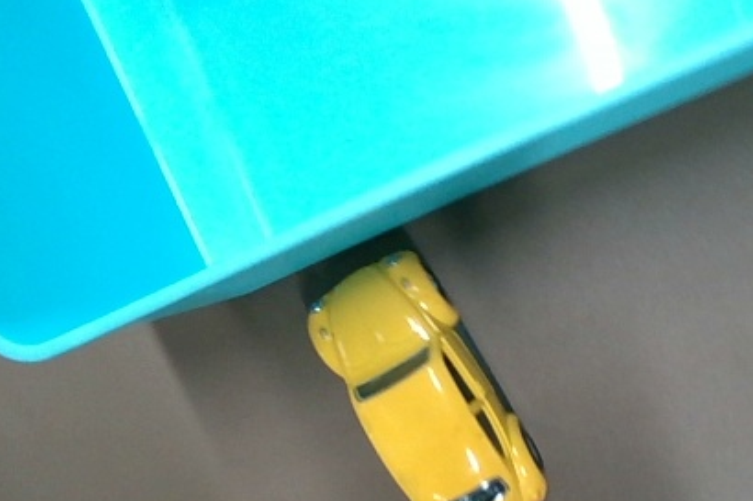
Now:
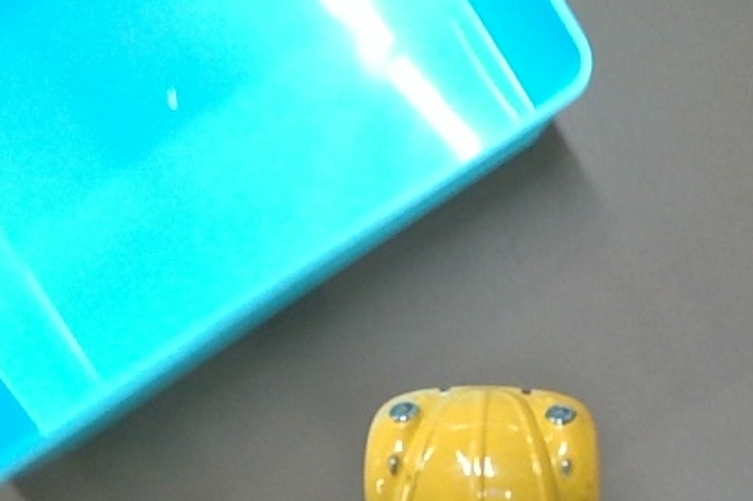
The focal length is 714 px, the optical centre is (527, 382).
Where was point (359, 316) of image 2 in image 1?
[680, 186]
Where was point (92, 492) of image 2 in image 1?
[259, 369]
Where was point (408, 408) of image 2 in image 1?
moved
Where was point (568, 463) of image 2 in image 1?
moved
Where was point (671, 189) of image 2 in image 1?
out of view
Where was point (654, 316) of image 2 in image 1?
out of view
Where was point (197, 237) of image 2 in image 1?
[473, 30]
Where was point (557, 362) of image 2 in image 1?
out of view
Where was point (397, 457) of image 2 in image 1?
moved
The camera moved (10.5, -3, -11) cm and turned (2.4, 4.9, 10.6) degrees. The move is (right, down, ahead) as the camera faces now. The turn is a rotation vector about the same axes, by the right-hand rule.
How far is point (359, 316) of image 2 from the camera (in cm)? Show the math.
Match in image 1: (680, 186)
Lens distortion: small
Without the rotation = (680, 186) rotated by (-2.4, -4.9, -10.6) degrees = (581, 201)
Parallax in x = 581 - 359 = 222 px
Pixels from centre = 581 - 527 = 54 px
Depth = (focal length · move right - pixels from centre · move ahead) / parallax = (714 · 10.5 - 54 · (-11)) / 222 = (7497 - (-594)) / 222 = 8091 / 222 = 36.4 cm
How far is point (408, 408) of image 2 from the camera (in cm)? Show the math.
Match in image 1: it moved, so can't triangulate
Estimated depth ≈ 14.9 cm
